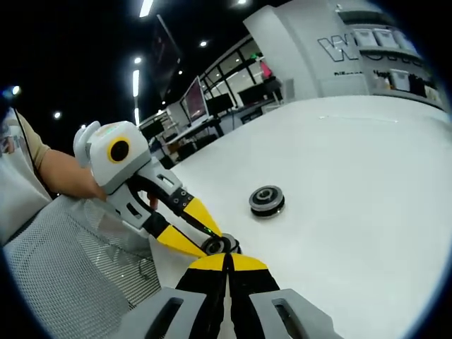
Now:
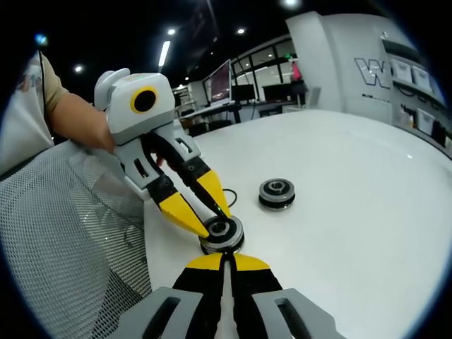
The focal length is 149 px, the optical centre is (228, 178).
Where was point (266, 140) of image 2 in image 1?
[250, 147]
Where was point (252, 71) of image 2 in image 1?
[224, 80]
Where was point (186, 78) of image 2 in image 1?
[163, 102]
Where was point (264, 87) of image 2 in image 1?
[239, 93]
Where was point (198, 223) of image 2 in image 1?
[194, 248]
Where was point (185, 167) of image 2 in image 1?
[170, 200]
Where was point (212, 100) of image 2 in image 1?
[192, 119]
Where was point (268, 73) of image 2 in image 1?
[240, 77]
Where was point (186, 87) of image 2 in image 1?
[164, 111]
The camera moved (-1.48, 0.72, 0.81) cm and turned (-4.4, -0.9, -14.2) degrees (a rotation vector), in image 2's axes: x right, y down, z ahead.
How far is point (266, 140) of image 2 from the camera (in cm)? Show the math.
Match in image 1: (250, 147)
Lens distortion: small
Corrected for the turn = (250, 147) rotated by (4.4, 0.9, 14.2) degrees = (261, 142)
Disparity in x = 261 - 266 = -5 px, too small to triangulate
Depth by eye ≈ 38.6 cm
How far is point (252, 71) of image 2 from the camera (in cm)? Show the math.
Match in image 1: (224, 80)
Lens distortion: too large to triangulate
Depth by eye ≈ 332.6 cm
